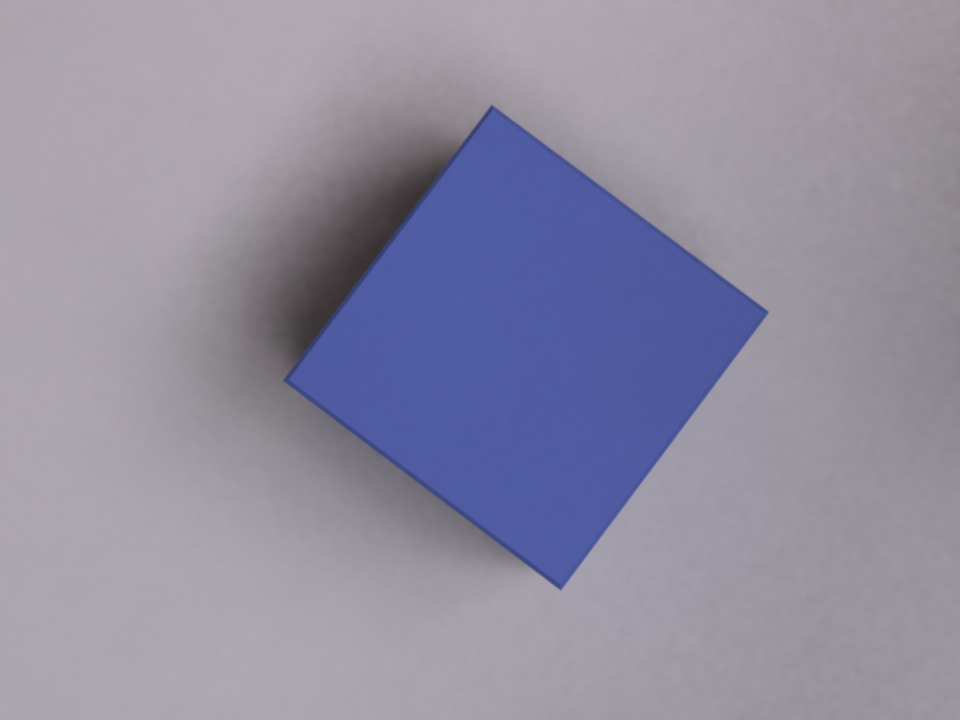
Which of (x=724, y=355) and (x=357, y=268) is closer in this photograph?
(x=724, y=355)

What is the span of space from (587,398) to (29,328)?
12.0 centimetres

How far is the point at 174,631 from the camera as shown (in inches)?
15.15

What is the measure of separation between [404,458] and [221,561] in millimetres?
71

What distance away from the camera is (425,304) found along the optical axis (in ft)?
1.084

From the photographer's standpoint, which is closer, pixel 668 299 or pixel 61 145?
pixel 668 299

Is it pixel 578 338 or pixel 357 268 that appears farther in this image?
pixel 357 268

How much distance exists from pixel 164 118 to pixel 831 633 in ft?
0.530

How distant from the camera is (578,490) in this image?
32.9 cm

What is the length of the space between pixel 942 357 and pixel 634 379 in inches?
3.36

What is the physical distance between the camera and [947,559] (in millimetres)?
385

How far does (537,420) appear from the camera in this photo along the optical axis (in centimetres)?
33.0

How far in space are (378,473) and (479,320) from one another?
0.215ft

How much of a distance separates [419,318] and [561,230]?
0.027 meters

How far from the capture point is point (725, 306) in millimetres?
330

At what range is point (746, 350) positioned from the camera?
387mm

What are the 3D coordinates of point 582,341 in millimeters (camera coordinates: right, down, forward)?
(17, -3, 330)

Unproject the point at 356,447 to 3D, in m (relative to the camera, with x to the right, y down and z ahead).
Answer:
(-0.024, 0.017, 0.386)

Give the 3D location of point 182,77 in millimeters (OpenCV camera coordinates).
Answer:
(-57, -55, 390)

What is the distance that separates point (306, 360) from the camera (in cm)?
33.0

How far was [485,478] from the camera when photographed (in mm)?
329
